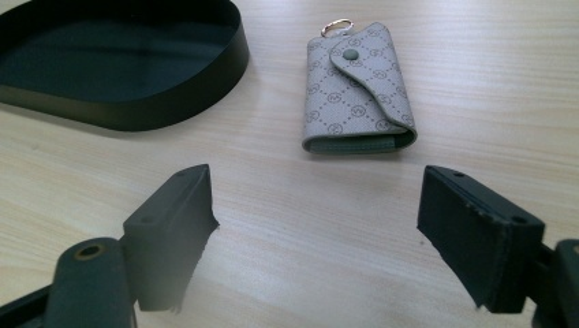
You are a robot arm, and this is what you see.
Input: What's the extra depth of the spot at pixel (302, 34) beyond the spot at pixel (159, 286) in inches? Round it.
Output: Depth difference is 8 in.
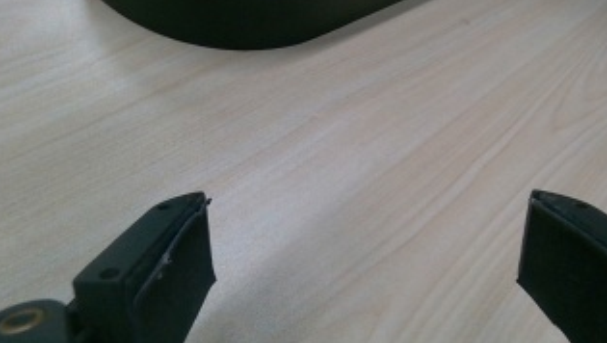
Input: What's the extra depth of the spot at pixel (290, 27) beyond the spot at pixel (33, 236) in inches? Round it.
Output: Depth difference is 2 in.
